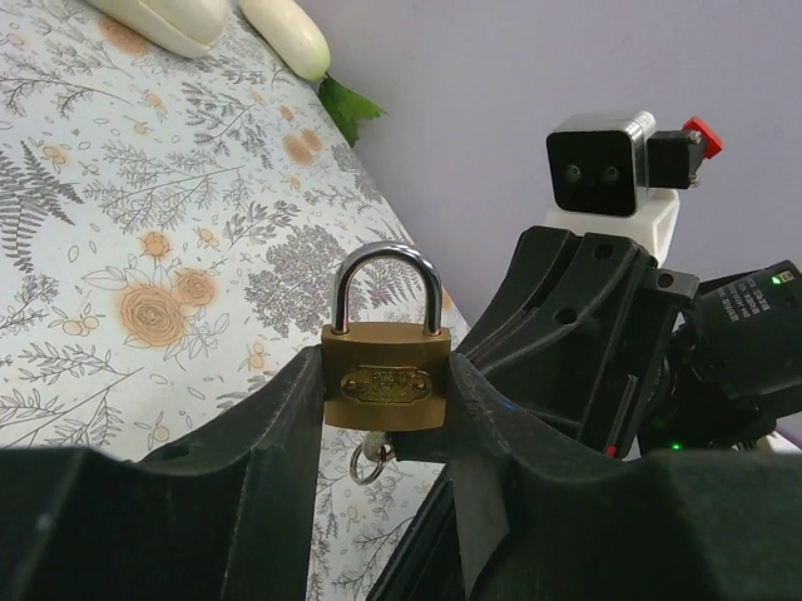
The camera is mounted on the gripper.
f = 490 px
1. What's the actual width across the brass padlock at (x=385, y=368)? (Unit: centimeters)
3.6 cm.
